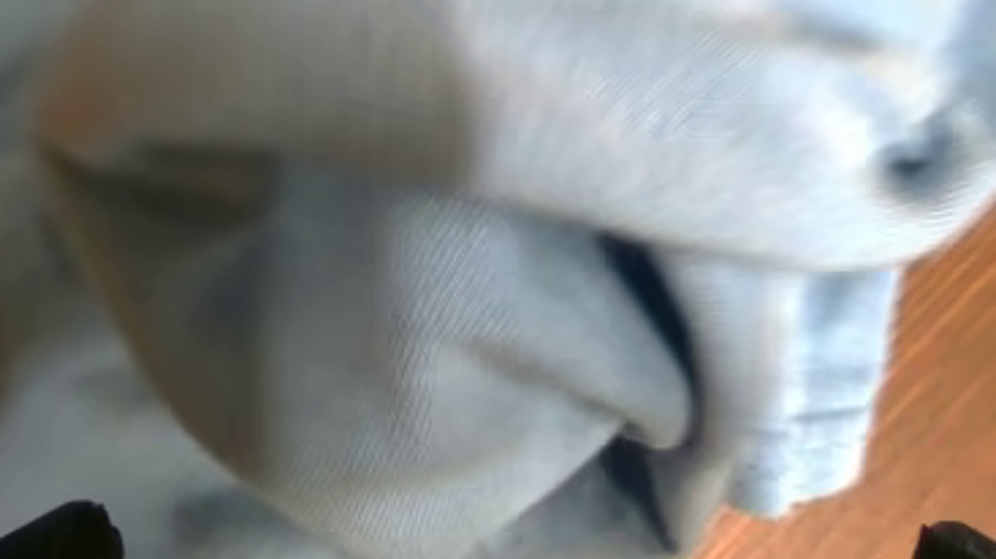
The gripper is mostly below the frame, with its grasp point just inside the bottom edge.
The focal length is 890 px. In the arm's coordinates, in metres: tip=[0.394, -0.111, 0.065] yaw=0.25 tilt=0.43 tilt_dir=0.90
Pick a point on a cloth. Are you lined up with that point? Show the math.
Cloth: pixel (375, 115)
Where the gripper would land: (475, 496)
Error right in the picture: about -0.013 m
Error up in the picture: about 0.047 m
Picture right, in the arm's axes = (cos(yaw), sin(yaw)) = (cos(0.25), sin(0.25)) = (0.969, 0.247)
Picture up, in the arm's axes = (-sin(yaw), cos(yaw)) = (-0.247, 0.969)
Move = error right * picture right + error up * picture up = -0.013 * (0.969, 0.247) + 0.047 * (-0.247, 0.969) = (-0.024, 0.042) m
New position = tip + move = (0.394, -0.111) + (-0.024, 0.042) = (0.370, -0.069) m
Distance to move = sqrt((-0.024)^2 + 0.042^2) = 0.048 m
Lined up (within 0.02 m)? 0.048 >= 0.02, so no
